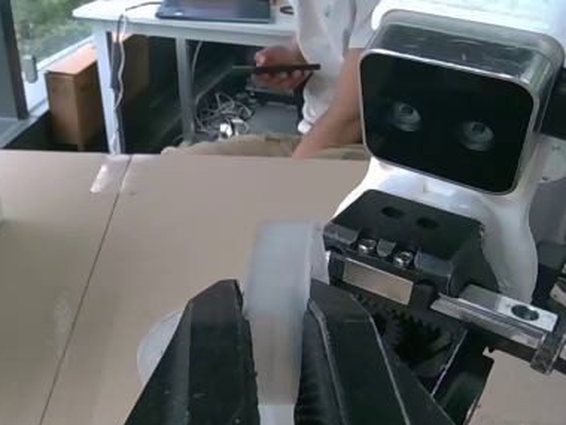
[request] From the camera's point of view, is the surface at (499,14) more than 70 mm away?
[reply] Yes
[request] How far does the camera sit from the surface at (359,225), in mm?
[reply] 163 mm
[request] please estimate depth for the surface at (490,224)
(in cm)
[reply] 16.6 cm
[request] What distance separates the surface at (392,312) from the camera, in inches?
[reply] 6.2 in
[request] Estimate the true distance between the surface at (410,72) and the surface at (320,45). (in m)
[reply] 0.957 m
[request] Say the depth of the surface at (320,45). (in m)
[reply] 1.062 m
